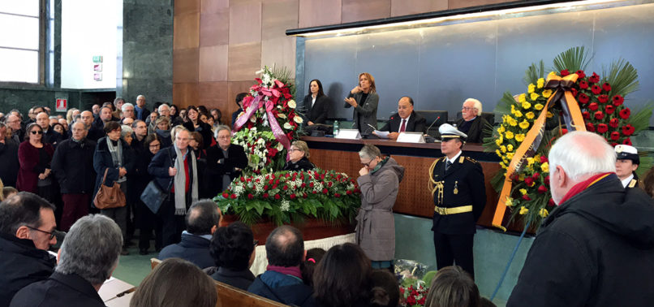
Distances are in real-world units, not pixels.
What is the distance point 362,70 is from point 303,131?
2.64m

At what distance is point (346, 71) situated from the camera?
32.2 ft

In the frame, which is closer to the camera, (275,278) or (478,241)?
(275,278)

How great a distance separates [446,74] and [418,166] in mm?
3154

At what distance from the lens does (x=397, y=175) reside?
5.28 meters

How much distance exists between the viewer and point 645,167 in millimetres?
4527

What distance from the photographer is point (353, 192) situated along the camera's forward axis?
18.8 feet

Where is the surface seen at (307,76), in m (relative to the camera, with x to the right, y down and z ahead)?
(-0.34, -1.35, 10.34)

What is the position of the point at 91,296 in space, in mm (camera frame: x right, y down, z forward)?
(-843, 512, 2093)

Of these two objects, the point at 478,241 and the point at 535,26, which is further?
the point at 535,26

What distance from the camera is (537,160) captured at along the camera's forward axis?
4.71 m

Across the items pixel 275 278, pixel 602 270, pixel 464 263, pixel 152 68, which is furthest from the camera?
pixel 152 68

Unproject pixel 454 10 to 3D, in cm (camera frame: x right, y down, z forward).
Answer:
(171, -190, 782)

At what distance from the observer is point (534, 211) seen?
466 cm

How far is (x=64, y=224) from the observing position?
6492mm

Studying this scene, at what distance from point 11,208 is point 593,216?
2498 millimetres

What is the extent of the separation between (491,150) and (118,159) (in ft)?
12.9

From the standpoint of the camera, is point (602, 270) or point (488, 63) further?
point (488, 63)

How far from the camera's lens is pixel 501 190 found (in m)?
5.05

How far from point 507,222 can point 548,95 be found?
1.16m

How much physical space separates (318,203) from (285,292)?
262cm

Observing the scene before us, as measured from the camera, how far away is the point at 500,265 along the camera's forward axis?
5179 millimetres

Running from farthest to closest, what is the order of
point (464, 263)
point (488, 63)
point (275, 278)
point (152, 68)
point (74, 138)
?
point (152, 68)
point (488, 63)
point (74, 138)
point (464, 263)
point (275, 278)
